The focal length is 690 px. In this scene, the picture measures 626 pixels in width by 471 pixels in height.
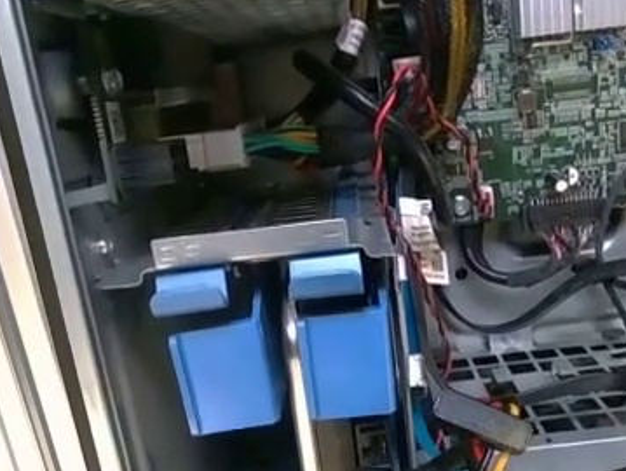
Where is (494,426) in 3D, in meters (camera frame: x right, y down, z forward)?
(0.044, 0.046, 0.161)

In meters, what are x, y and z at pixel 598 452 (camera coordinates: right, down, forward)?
(0.097, 0.073, 0.223)

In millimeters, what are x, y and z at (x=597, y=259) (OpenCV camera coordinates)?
(118, 10, 282)

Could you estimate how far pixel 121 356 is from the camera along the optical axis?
161mm

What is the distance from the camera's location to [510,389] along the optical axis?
26.6 centimetres

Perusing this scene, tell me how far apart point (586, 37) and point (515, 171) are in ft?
0.190

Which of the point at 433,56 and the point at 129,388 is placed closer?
the point at 129,388

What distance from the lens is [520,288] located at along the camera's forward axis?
0.998ft

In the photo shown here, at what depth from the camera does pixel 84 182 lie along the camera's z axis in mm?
159

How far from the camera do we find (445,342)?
0.974ft

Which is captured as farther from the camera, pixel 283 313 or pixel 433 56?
pixel 433 56

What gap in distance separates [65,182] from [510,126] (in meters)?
0.190

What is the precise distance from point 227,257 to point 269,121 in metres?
0.140

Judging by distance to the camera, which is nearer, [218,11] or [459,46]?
[218,11]

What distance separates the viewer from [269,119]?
0.939 feet

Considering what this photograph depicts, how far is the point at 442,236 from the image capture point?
0.979 ft

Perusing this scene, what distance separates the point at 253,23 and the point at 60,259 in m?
0.104

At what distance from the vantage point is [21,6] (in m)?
0.138

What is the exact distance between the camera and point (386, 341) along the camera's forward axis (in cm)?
15.8

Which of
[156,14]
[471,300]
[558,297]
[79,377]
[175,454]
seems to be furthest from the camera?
[471,300]

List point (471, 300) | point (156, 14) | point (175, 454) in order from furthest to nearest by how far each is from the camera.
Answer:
point (471, 300), point (175, 454), point (156, 14)

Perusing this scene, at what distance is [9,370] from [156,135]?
0.698 ft
